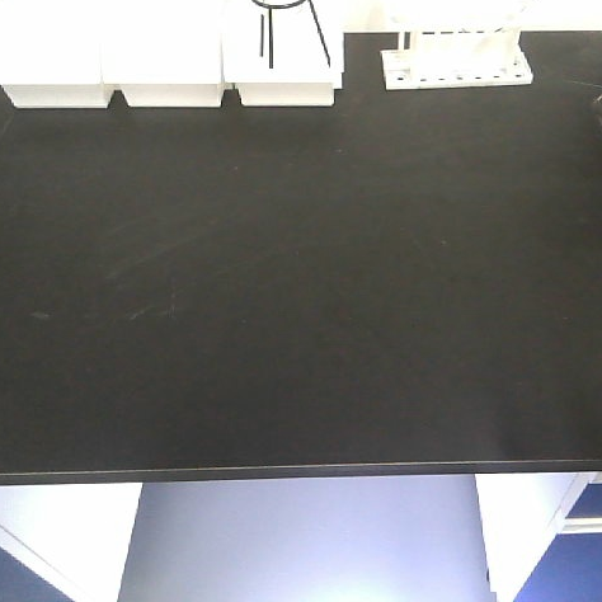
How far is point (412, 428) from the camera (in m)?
0.57
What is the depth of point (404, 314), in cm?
65.9
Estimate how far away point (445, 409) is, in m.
0.58
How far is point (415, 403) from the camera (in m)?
0.58
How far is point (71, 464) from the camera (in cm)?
54.8
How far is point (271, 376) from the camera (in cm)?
60.1
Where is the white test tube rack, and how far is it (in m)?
(433, 51), 0.917 m
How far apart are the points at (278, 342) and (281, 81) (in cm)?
40.2
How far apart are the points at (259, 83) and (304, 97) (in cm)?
6.5
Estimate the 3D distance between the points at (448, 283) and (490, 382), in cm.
12.8
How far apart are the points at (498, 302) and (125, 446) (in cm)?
38.9
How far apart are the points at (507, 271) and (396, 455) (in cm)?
25.1
